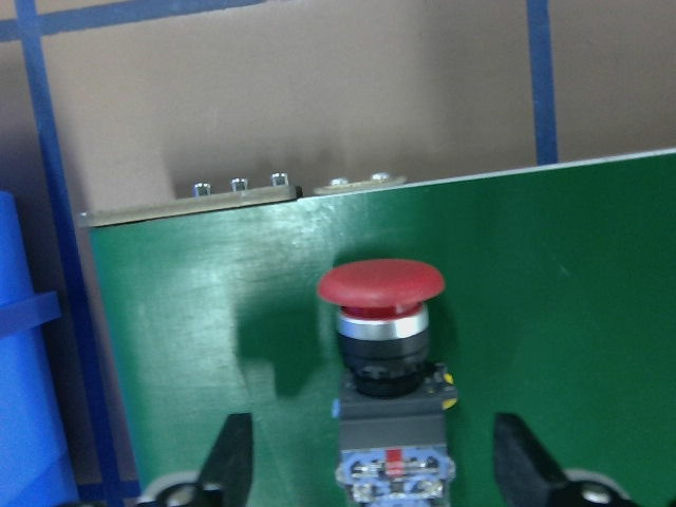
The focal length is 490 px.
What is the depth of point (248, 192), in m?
0.173
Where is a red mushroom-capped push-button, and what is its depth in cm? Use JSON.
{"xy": [378, 287], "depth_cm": 15.6}
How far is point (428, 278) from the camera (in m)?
0.162
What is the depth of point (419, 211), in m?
0.171
